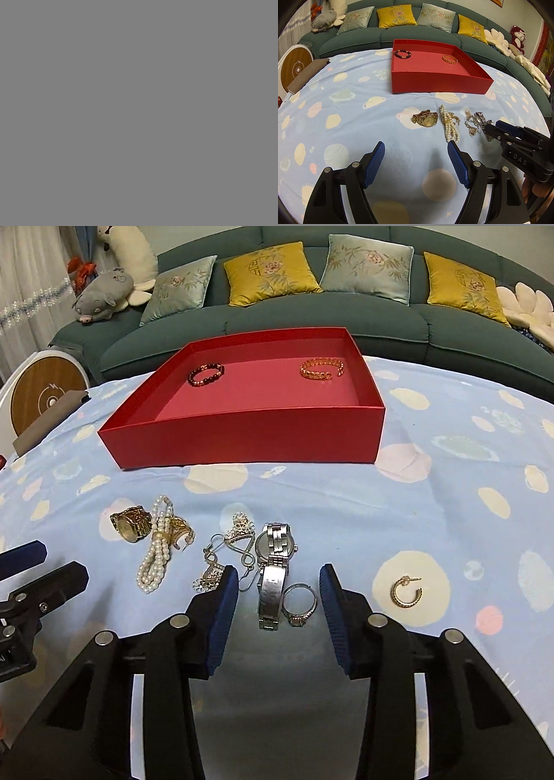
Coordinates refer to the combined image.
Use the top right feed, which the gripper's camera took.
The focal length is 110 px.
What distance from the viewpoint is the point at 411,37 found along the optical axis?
694mm

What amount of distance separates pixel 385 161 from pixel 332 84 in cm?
23.9

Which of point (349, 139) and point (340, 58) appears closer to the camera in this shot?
point (349, 139)

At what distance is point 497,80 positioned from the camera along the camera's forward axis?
0.319 m

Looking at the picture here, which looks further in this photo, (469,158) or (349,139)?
(349,139)

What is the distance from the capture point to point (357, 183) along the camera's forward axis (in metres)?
0.053

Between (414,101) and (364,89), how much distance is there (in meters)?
0.109

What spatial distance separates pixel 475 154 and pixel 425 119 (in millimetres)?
100

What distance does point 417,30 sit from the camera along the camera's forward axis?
73.2 centimetres

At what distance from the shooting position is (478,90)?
0.741 feet

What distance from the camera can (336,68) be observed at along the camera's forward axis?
0.822 ft

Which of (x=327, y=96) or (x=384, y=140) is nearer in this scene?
(x=384, y=140)

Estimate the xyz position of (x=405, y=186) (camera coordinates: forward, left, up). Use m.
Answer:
(0.111, 0.014, -0.088)

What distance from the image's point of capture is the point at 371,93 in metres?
0.197

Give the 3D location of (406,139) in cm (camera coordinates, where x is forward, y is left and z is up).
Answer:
(15.1, 1.4, -3.4)

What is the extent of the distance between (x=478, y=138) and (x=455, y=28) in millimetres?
1413

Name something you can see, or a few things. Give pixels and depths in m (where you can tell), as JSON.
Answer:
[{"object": "gold watch", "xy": [426, 119], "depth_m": 0.161}, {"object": "sofa cushions", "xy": [396, 16]}, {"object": "pearl strand", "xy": [449, 123]}]

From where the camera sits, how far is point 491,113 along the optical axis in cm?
20.3
